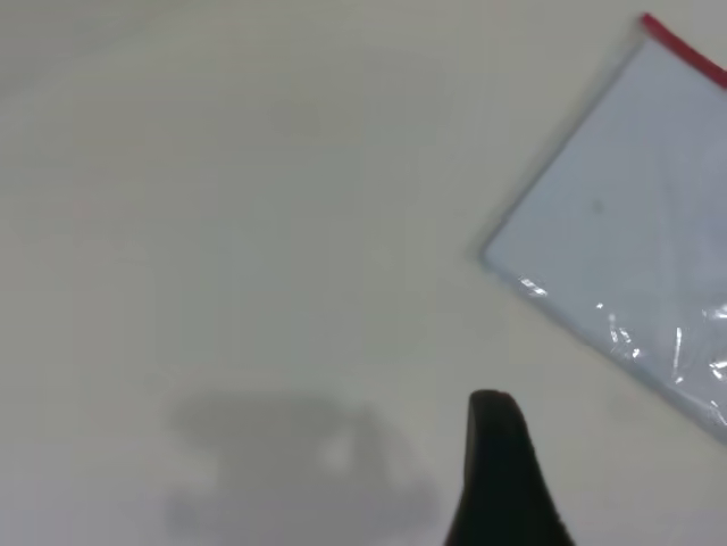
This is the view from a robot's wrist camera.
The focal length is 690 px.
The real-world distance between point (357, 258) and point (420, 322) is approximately 2.5 inches.
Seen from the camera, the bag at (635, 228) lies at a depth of 19.8 inches.
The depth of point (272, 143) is 19.6 inches.
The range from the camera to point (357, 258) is 19.0 inches.
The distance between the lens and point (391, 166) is 19.7 inches.
